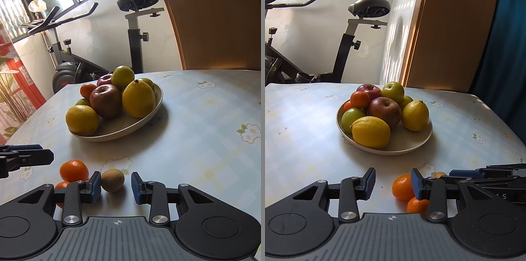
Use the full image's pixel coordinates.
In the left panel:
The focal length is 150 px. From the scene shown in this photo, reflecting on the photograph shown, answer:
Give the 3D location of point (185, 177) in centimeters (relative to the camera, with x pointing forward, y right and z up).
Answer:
(15.8, 6.4, -5.3)

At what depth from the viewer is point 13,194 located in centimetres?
20.9

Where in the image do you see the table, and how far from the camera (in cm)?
(213, 120), 21.1 cm

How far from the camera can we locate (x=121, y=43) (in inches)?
39.15

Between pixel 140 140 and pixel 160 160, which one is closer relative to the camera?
pixel 160 160

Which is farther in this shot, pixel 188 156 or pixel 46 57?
pixel 46 57

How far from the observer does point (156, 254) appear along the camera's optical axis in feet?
0.117

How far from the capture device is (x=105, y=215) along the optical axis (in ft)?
0.486

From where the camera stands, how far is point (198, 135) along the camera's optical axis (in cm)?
19.9

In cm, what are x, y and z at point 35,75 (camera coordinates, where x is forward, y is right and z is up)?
(106.8, -82.1, 50.5)

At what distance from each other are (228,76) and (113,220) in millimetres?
399

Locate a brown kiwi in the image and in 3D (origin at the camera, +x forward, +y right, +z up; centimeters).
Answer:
(113, 180), at (13.7, -1.6, -4.7)

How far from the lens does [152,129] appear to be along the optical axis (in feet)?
0.778

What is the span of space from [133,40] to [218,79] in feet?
1.854

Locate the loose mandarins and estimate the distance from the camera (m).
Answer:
(73, 171), 0.178 m

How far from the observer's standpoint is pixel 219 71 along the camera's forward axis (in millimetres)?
335

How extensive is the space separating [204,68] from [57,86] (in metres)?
1.101

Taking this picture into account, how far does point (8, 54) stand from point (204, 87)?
100.6 cm

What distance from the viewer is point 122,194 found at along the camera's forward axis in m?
0.165
